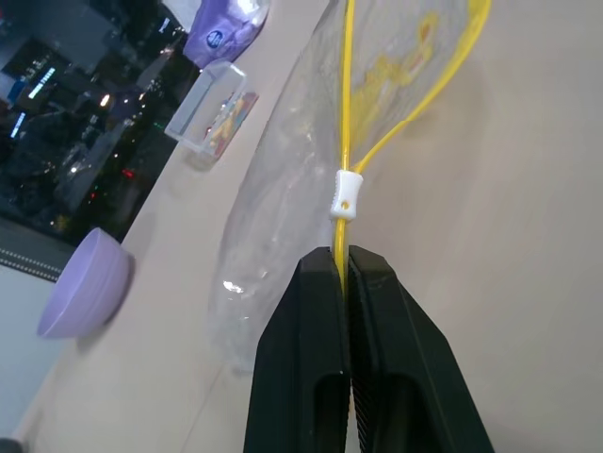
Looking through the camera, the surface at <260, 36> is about 22.0 in away.
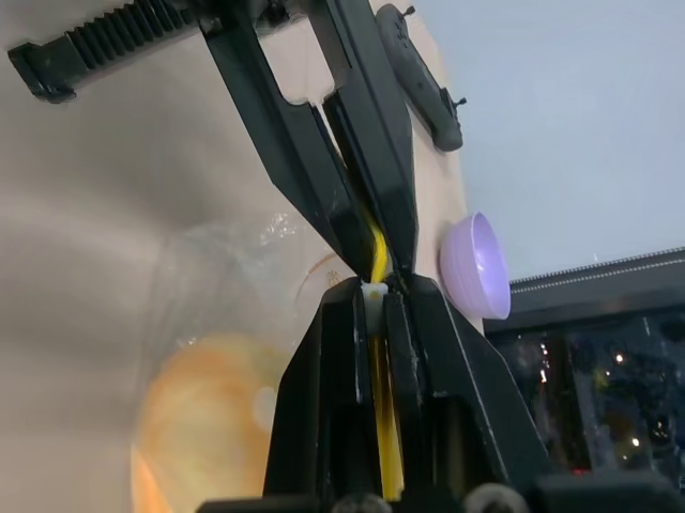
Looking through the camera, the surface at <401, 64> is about 19.2 in away.
